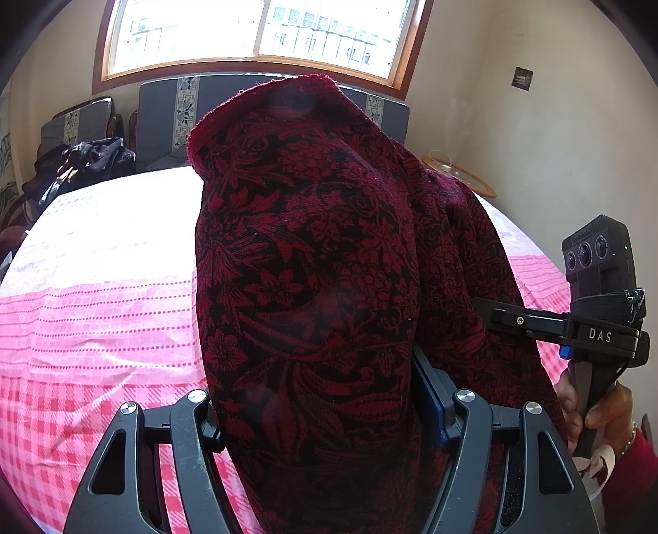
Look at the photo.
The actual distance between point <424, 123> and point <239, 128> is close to 1872 mm.
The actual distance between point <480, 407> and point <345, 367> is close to 48 mm.
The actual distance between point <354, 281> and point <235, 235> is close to 42 mm.
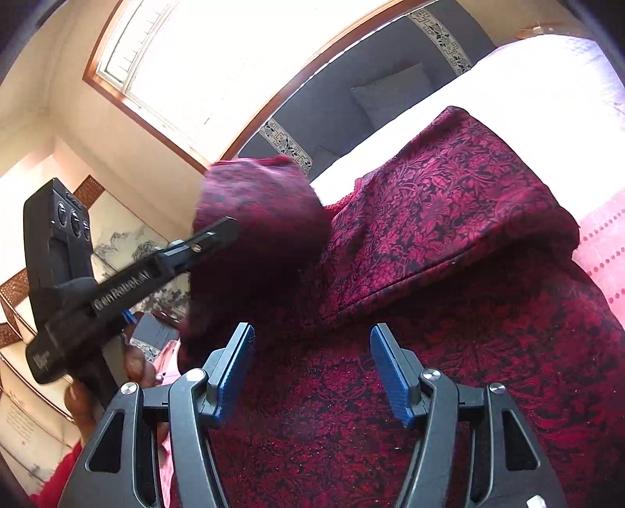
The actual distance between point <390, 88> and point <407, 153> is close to 872 mm.
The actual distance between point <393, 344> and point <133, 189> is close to 2331 mm.
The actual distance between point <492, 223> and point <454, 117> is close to 125 mm.
